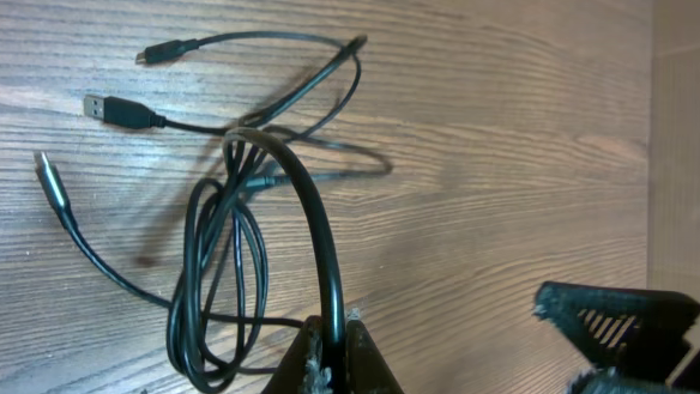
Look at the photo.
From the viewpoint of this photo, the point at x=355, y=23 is 347 mm away.
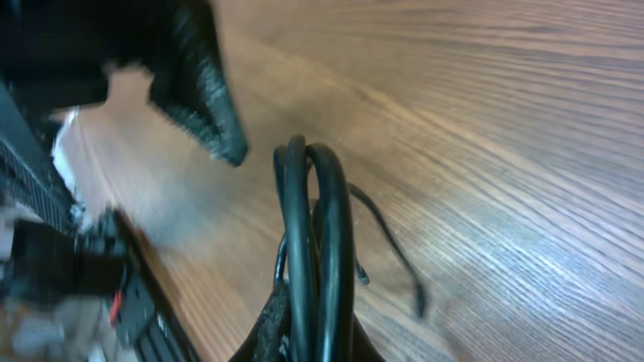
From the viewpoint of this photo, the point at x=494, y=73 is 310 mm away.
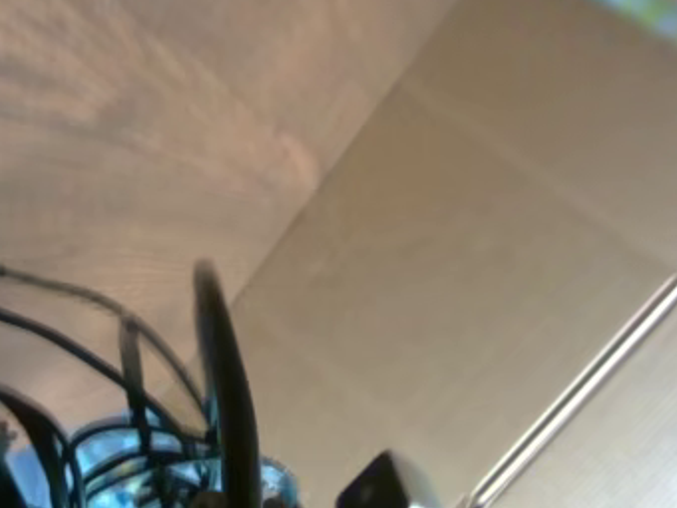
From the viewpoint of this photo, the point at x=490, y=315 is 876 mm away.
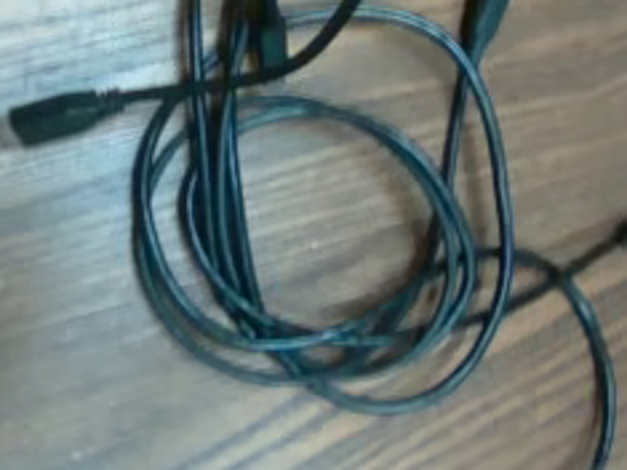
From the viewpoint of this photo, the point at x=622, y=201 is 361 mm away.
